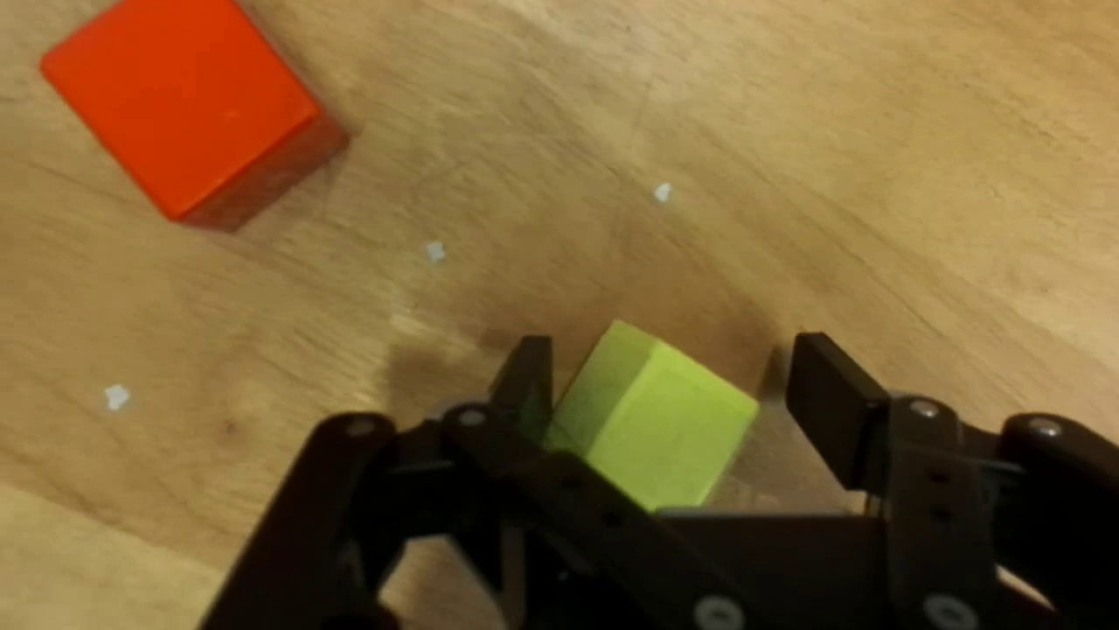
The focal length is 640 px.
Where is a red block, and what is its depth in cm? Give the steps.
Pixel: (176, 97)
Opposite edges: (121, 166), (266, 38)
Span in pixels = √((266 - 121)² + (166 - 38)²) = 193 px
Actual span ≈ 4.0 cm
Distance = focal length × actual span / span in pixels = 640 × 4.0 / 193 = 13.3 cm
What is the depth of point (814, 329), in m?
0.179
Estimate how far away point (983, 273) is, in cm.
18.4
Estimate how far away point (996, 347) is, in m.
0.186
